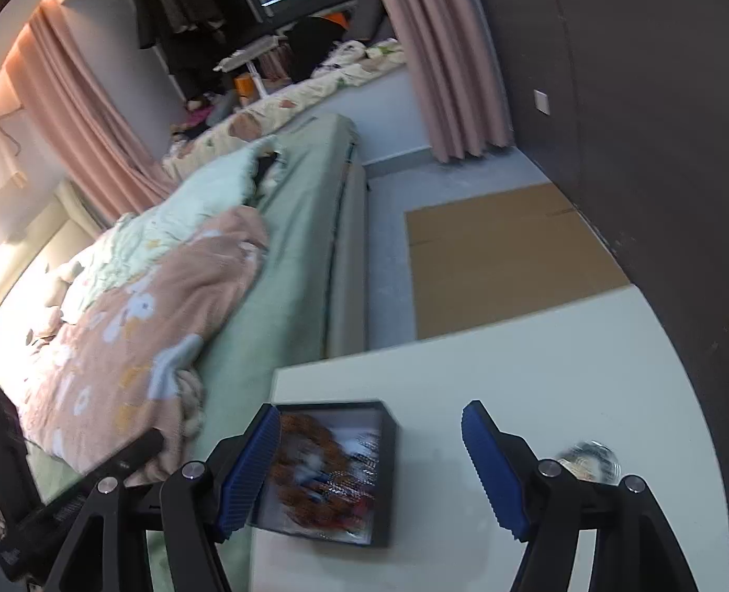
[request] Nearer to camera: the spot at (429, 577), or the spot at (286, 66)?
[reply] spot at (429, 577)
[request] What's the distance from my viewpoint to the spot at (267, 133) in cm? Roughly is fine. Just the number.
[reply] 149
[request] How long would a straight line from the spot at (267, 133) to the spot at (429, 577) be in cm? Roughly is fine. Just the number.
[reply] 179
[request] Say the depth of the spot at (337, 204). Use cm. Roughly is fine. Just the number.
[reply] 88
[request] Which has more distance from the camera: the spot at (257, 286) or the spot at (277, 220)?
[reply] spot at (277, 220)
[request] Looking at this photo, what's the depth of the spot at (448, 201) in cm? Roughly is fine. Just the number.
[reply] 130
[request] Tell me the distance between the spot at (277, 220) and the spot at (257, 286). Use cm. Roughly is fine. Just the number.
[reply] 22
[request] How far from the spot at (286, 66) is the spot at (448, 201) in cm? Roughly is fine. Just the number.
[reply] 159
